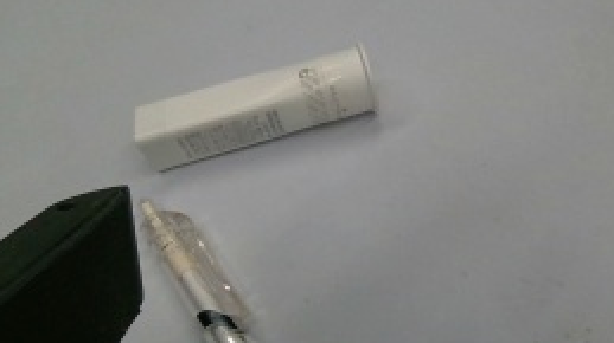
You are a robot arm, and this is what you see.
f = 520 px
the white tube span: 3.4 inches
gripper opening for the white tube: 1.0 inches
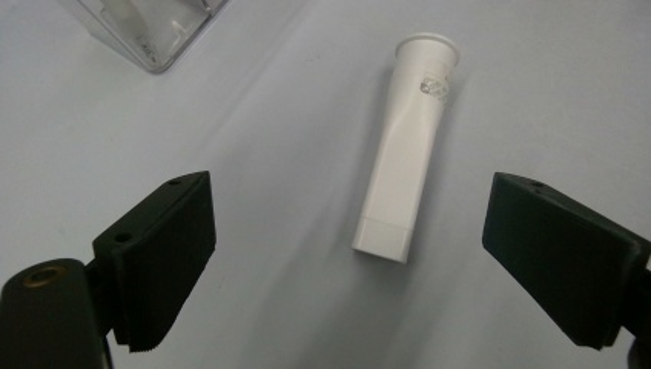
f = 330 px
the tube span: 3.7 inches
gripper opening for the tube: 0.8 inches
